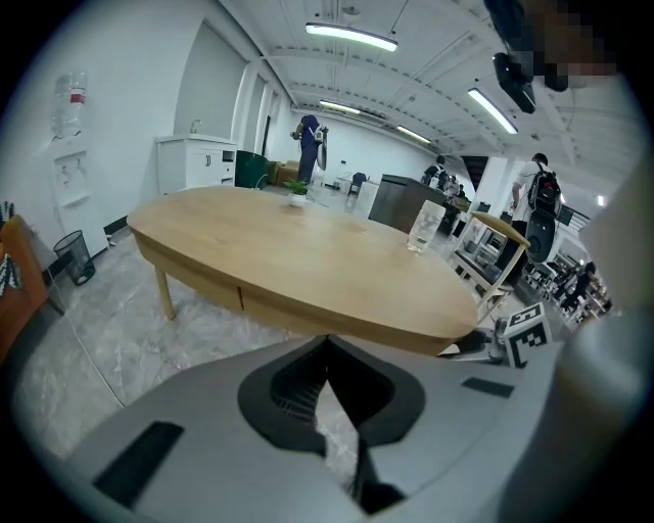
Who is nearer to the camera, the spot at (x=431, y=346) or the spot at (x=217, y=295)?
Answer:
spot at (x=431, y=346)
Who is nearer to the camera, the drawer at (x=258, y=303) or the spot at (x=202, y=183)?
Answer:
drawer at (x=258, y=303)
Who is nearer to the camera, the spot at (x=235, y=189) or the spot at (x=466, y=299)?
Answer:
spot at (x=466, y=299)
